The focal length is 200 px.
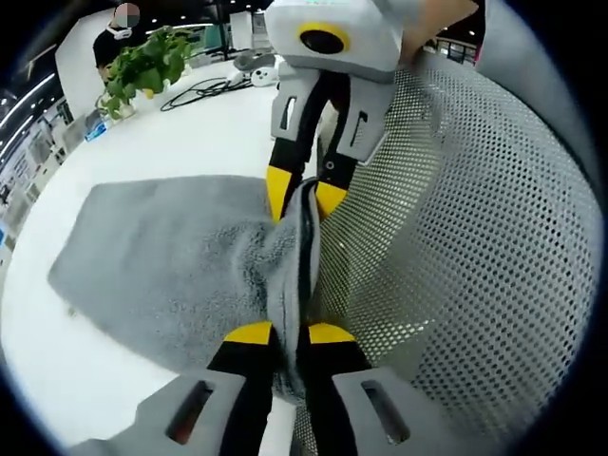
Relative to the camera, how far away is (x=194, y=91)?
0.497 m

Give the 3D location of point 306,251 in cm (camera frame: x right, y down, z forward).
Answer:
(0.5, 1.2, 12.5)

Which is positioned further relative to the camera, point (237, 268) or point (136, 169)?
point (136, 169)

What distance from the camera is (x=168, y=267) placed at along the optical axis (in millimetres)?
141

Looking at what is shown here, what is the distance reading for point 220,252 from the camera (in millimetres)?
149

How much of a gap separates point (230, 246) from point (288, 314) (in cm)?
7.5

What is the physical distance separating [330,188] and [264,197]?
73 millimetres

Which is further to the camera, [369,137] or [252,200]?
[252,200]

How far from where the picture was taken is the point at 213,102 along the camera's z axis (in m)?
0.396

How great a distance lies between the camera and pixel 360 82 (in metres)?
0.107

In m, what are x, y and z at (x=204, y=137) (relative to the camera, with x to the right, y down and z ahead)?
(-0.154, -0.154, 0.280)

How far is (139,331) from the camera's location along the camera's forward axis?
0.346ft

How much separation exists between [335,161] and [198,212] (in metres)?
0.136

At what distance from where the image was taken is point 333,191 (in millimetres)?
142

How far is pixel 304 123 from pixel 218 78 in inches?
29.79

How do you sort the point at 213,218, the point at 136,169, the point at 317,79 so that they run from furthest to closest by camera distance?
the point at 136,169, the point at 213,218, the point at 317,79

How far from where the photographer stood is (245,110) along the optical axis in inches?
13.33

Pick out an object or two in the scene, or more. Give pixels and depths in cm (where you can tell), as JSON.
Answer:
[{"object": "black cable", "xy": [203, 90]}, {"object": "green plant", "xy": [142, 62]}, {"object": "white table", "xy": [57, 380]}, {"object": "gray towel", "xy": [170, 256], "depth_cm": 14.8}, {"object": "gray mesh chair", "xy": [475, 256]}]
